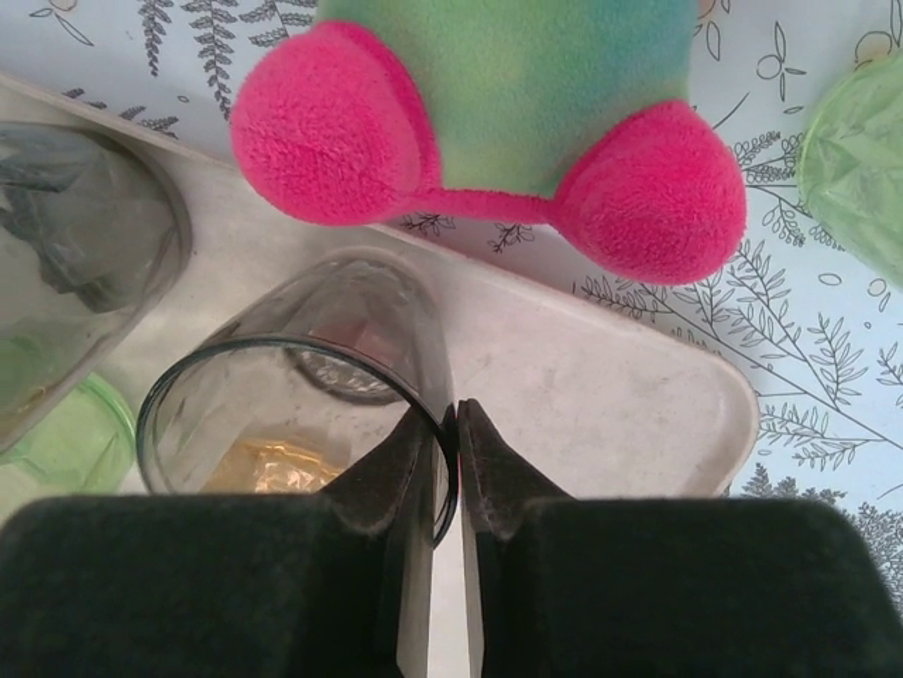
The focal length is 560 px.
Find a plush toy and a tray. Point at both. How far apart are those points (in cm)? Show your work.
Plush toy: pixel (528, 112), depth ≈ 11.4 cm
Tray: pixel (622, 410), depth ≈ 20.5 cm
Offset in the image plane ≈ 8.7 cm
Depth offset = 20.5 - 11.4 = 9.1 cm
Straight-line distance = √(offset in the image plane² + depth offset²) = √(8.7² + 9.1²) = 12.6 cm
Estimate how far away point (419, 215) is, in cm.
18.2
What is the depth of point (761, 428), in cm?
21.0
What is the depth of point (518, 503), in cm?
7.9
